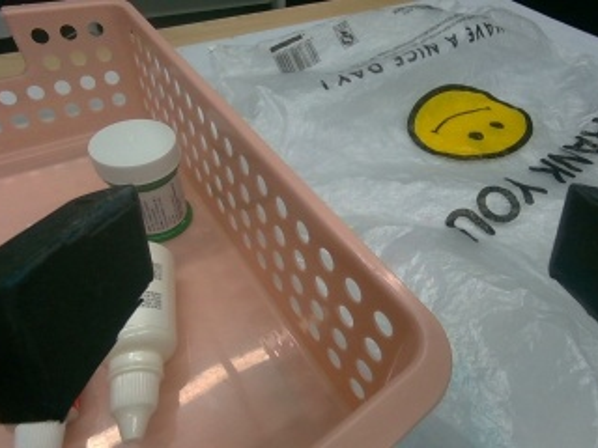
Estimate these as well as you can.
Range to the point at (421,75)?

0.38 m

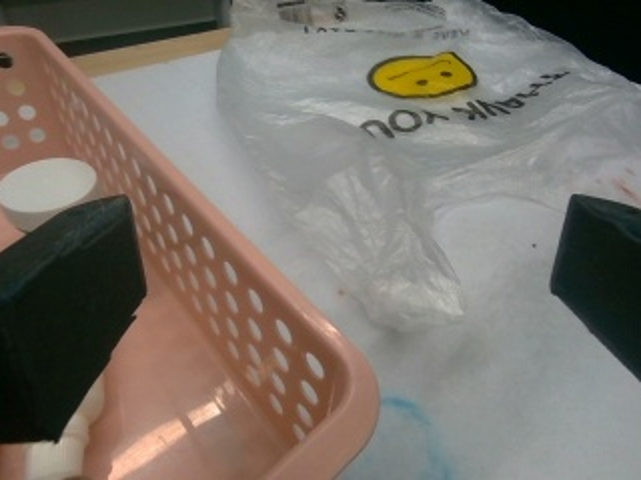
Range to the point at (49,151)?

0.29 m

